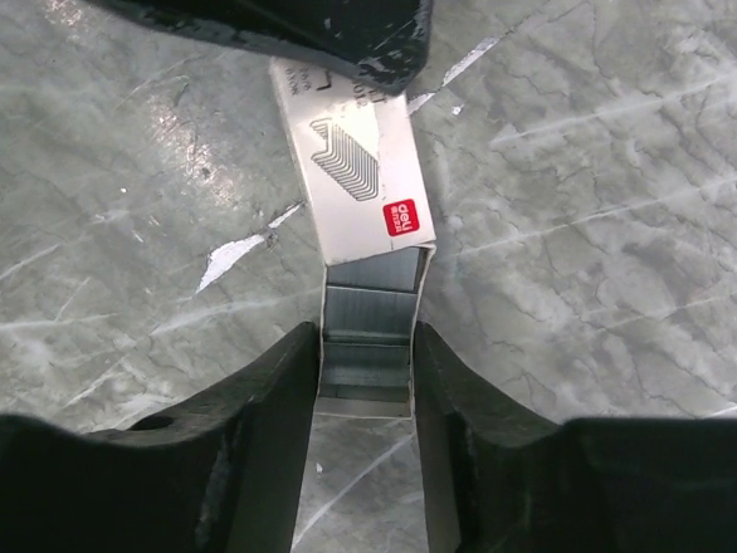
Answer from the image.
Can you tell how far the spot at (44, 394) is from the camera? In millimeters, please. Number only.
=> 157
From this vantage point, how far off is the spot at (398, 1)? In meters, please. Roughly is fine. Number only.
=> 0.10
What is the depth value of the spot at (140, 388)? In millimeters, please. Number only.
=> 157
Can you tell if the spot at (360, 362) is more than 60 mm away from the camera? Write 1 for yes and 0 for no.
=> 1
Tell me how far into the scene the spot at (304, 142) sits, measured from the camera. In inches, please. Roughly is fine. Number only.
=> 5
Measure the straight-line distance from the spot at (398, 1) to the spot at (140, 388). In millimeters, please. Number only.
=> 133
